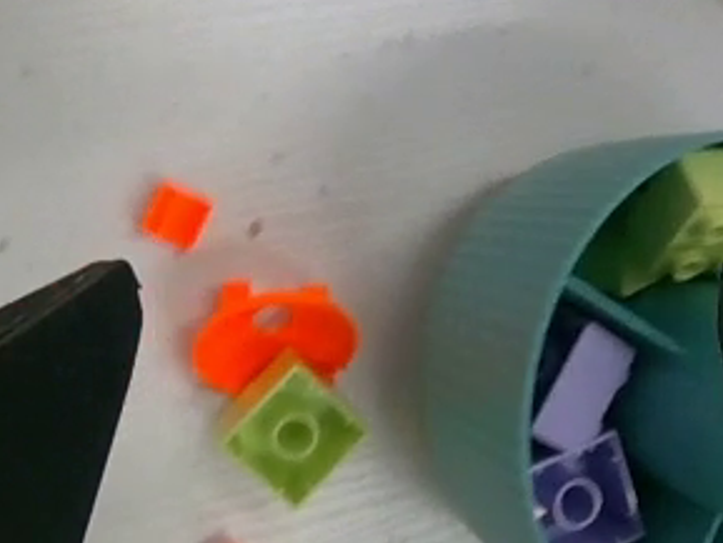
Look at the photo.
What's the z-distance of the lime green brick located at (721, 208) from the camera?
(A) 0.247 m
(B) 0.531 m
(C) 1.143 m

(A) 0.247 m

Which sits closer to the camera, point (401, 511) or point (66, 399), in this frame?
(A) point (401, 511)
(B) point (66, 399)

(B) point (66, 399)

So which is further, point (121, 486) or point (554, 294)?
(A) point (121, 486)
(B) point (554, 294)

(A) point (121, 486)

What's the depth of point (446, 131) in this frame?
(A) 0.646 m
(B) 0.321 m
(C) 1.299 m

(B) 0.321 m

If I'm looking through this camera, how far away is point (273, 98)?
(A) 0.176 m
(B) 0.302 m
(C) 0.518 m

(B) 0.302 m

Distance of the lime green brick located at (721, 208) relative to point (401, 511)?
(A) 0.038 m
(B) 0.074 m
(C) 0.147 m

(C) 0.147 m

